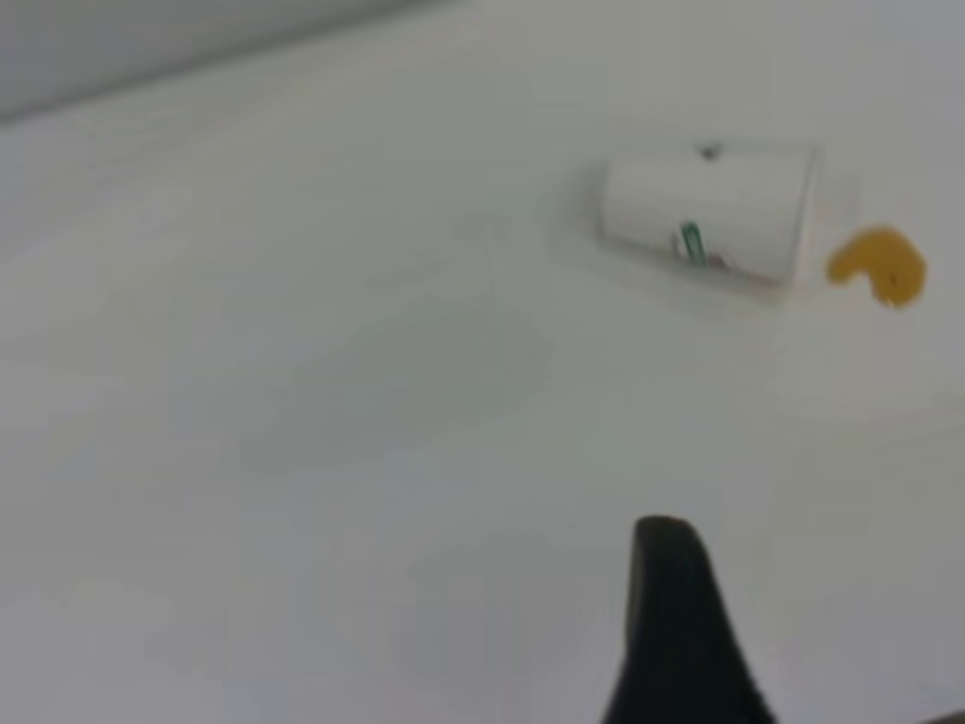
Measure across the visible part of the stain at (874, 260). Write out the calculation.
Physical size ≈ 5.1 cm
Opposite edges: (844, 247), (922, 282)
Size in the image = √((922 - 844)² + (282 - 247)²) = 85 px
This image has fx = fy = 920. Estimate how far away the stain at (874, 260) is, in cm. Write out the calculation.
Depth = focal length × physical size / size in the image = 920 × 5.1 / 85 = 55.2 cm
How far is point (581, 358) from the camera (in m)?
0.573
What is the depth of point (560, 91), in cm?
65.2
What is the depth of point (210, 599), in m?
0.532
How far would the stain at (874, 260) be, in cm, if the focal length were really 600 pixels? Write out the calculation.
Depth = focal length × physical size / size in the image = 600 × 5.1 / 85 = 36.0 cm
